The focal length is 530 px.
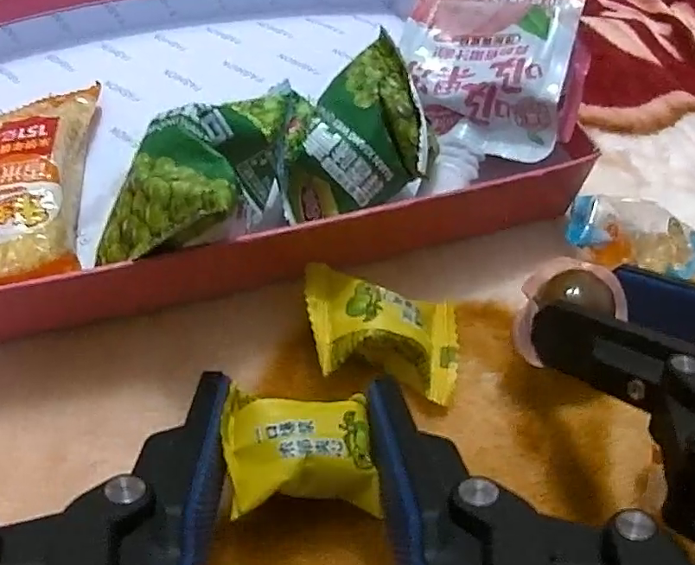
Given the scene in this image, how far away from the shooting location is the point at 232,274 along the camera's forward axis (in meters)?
0.14

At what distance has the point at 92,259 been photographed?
0.484 feet

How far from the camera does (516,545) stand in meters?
0.07

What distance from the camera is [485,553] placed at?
71mm

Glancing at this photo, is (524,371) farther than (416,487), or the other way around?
(524,371)

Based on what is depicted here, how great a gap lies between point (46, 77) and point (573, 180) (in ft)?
0.73

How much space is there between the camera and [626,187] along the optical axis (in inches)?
8.41

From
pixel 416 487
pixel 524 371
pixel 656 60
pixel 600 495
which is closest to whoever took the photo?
pixel 416 487

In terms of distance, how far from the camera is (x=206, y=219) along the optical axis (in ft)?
0.37

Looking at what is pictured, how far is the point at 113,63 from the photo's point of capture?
20.6cm

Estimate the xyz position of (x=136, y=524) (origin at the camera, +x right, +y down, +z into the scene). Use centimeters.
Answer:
(-3.2, 3.9, 7.2)

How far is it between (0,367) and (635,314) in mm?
193

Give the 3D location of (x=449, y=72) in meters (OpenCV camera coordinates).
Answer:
(0.039, -0.076, 0.180)

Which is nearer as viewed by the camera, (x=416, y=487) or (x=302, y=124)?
(x=416, y=487)

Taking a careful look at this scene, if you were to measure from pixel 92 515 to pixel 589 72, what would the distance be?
1.037 ft

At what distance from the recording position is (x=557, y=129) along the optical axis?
0.535 feet

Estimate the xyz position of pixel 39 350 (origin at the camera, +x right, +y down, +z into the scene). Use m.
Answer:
(-0.087, 0.020, 0.132)

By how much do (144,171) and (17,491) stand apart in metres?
0.09

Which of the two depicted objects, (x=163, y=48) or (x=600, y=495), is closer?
(x=600, y=495)

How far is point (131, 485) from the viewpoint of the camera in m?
0.08

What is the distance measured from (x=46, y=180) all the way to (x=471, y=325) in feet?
0.45

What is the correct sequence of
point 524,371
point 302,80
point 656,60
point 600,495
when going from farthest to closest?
point 656,60, point 302,80, point 524,371, point 600,495

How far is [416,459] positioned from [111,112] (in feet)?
0.57
